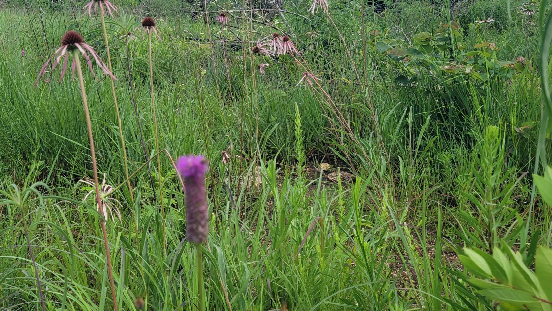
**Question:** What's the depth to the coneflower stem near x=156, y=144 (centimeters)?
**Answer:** About 140.2 cm

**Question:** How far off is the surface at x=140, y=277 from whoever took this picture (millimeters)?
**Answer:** About 1456 mm

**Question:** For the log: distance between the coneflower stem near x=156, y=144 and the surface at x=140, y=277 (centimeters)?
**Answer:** About 37.4 cm

